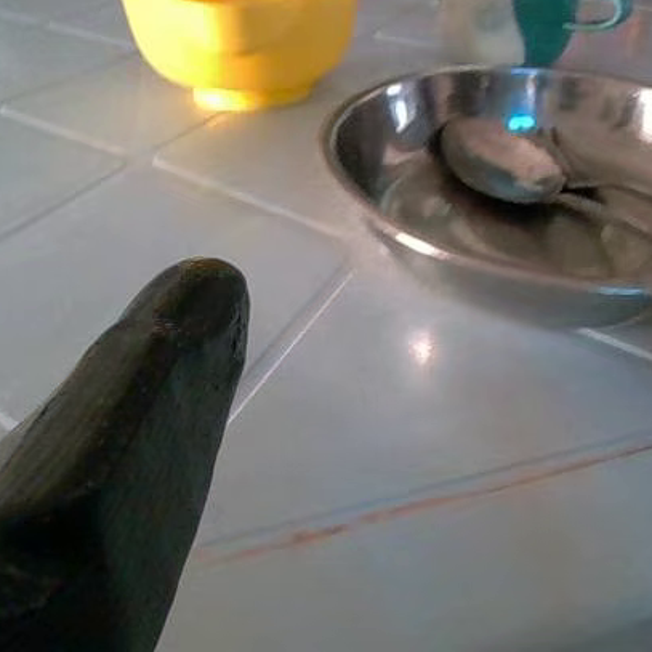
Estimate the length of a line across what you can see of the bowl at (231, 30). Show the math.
True span ≈ 10.0 cm
Edges: (130, 30), (353, 30)
Apparent span = 353 − 130 = 223 px
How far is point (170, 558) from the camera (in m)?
0.07
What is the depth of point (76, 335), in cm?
18.0
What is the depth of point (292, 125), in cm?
30.0
